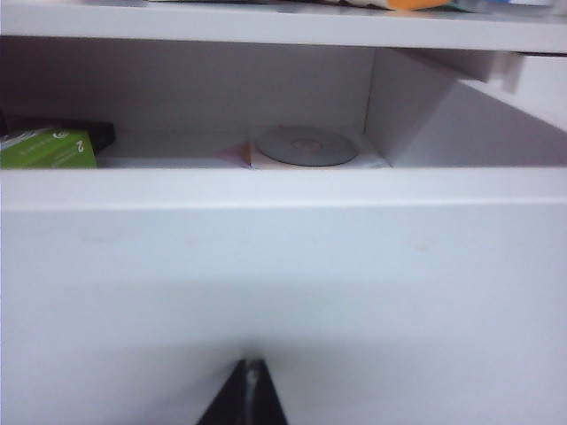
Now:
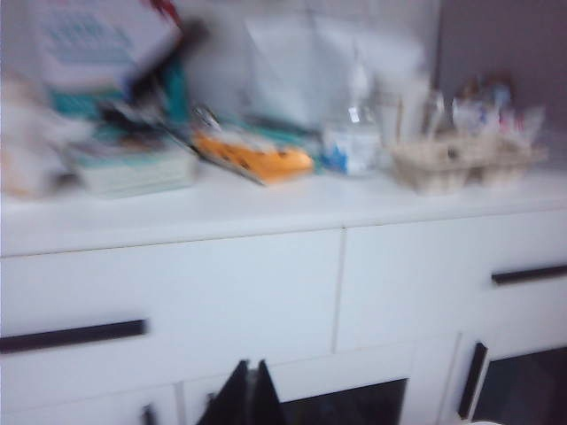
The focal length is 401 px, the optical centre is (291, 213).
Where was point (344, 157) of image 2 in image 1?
out of view
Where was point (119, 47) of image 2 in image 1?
out of view
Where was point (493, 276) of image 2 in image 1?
out of view
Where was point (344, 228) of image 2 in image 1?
[522, 58]
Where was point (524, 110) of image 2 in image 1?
out of view
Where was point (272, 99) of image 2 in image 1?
out of view
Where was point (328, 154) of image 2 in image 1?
out of view
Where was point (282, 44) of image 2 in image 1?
out of view
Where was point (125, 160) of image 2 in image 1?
out of view
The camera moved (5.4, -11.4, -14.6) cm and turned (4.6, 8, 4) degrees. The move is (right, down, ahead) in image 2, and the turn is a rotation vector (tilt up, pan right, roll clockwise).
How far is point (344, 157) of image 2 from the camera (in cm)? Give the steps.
Same point in image 1: out of view, so can't triangulate
Estimated depth ≈ 53.4 cm
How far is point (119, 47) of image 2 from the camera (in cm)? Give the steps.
Same point in image 1: out of view, so can't triangulate
Estimated depth ≈ 73.4 cm
